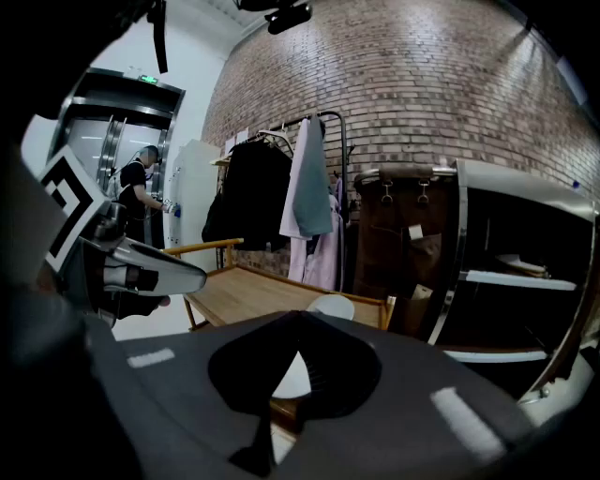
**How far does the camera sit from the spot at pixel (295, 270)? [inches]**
It's roughly 26.3 inches from the lens.

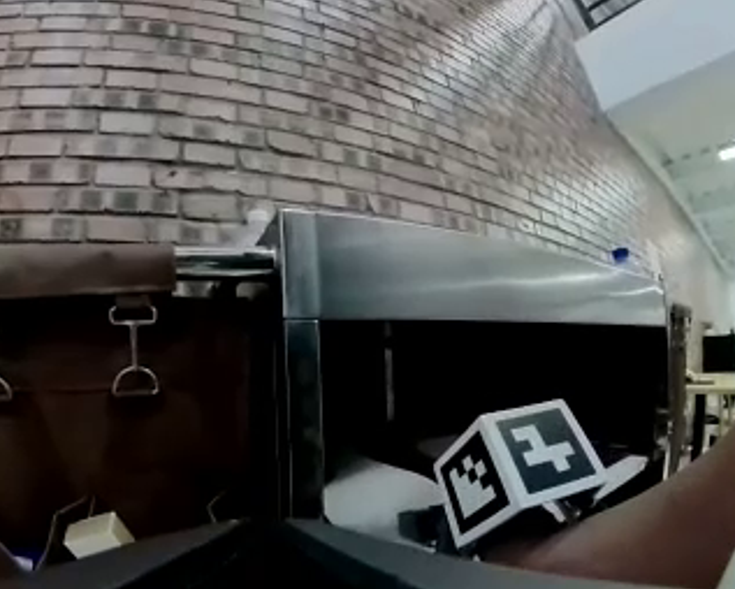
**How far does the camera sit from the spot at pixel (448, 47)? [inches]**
It's roughly 51.1 inches from the lens.

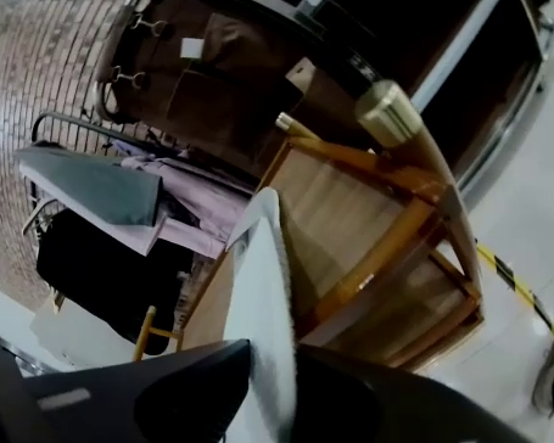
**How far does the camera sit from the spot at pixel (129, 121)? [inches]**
It's roughly 13.6 inches from the lens.

